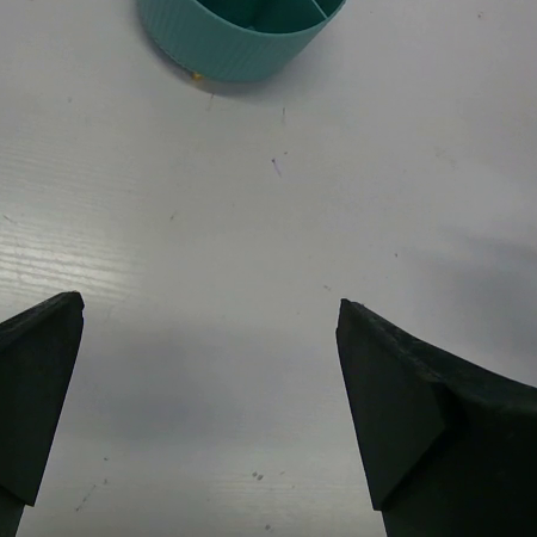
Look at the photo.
[INFO] the organiser at (244,36) forward offset from the fingertips along the gripper's axis: 8.4 inches
[INFO] sideways offset of the organiser at (244,36) from fingertips: Right: 0.6 inches
